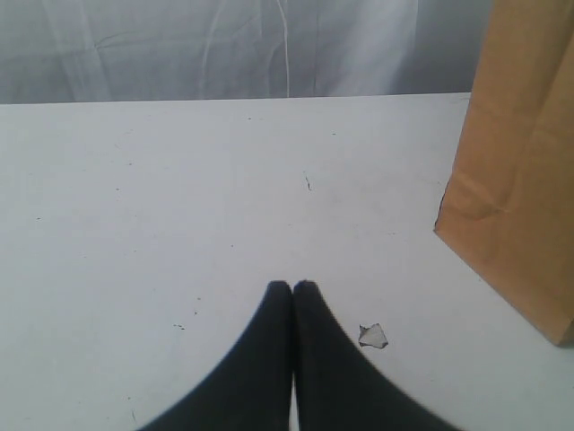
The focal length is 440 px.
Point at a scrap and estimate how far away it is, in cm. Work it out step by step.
Location: (372, 337)
Edge pixels: (359, 336), (385, 336)
Apparent size = 385 − 359 = 26 px
True size ≈ 1.9 cm
Distance = focal length × true size / apparent size = 440 × 1.9 / 26 = 32.2 cm
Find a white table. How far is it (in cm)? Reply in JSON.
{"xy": [180, 180], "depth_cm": 49.9}
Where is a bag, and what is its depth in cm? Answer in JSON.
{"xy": [520, 180], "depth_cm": 31.3}
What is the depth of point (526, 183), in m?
0.309
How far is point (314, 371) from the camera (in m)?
0.075
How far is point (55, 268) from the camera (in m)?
0.376
